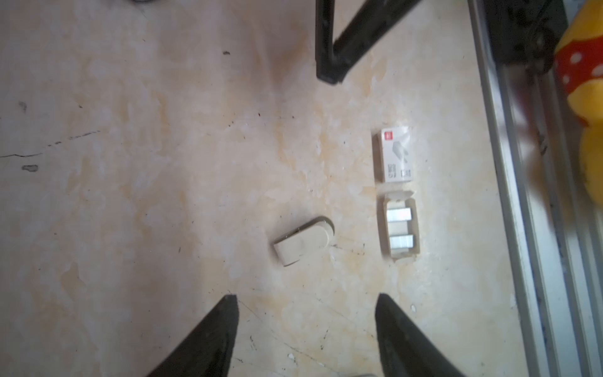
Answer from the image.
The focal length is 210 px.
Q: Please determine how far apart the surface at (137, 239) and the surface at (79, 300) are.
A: 0.098 metres
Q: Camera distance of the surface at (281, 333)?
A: 0.238 metres
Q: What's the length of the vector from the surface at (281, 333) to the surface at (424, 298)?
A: 0.162 metres
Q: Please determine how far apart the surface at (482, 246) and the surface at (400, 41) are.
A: 0.234 metres
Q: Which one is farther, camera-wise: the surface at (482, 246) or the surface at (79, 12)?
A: the surface at (79, 12)
